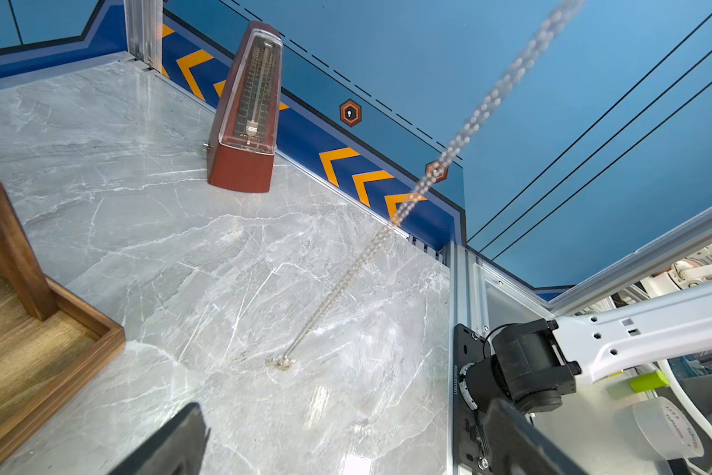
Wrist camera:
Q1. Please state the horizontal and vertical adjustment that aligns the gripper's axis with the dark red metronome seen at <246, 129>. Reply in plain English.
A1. You'd go 13.8 centimetres to the left and 4.4 centimetres up.

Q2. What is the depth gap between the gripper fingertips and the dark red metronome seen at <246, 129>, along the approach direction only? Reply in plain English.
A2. 37.0 centimetres in the pointing direction.

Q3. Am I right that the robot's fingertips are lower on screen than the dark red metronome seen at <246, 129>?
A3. Yes.

